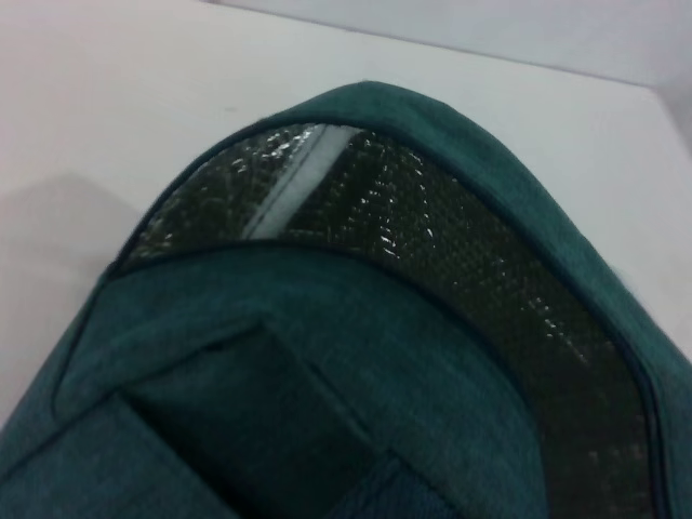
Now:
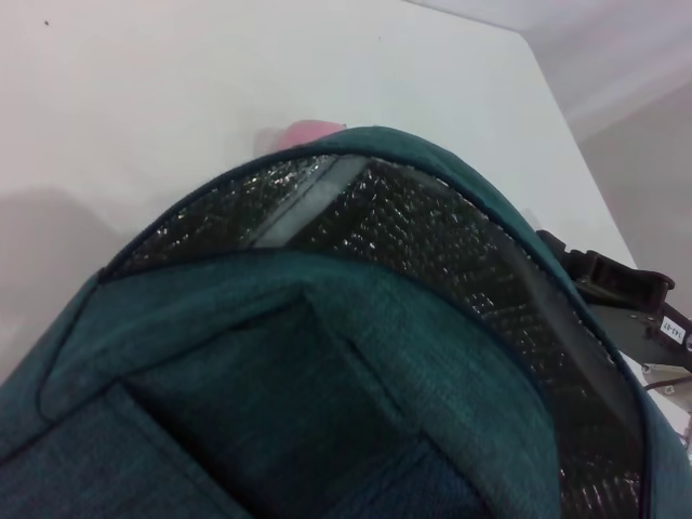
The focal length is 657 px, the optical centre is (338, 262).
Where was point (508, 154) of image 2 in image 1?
[647, 210]
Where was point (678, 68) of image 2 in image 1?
out of view
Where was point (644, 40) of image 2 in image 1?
out of view
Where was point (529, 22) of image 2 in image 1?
[664, 79]
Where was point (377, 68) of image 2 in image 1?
[514, 131]
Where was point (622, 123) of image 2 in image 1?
out of view
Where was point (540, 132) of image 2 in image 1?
[678, 188]
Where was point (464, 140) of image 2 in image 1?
[601, 197]
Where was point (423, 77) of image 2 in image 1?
[558, 137]
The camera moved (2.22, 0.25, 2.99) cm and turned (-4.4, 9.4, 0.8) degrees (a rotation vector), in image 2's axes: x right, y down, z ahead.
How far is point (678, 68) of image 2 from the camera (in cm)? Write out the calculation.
In image 1: out of view, so can't triangulate
Estimated depth ~ 118.1 cm
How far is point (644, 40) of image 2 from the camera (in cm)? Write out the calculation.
In image 1: out of view, so can't triangulate
Estimated depth ~ 97.2 cm
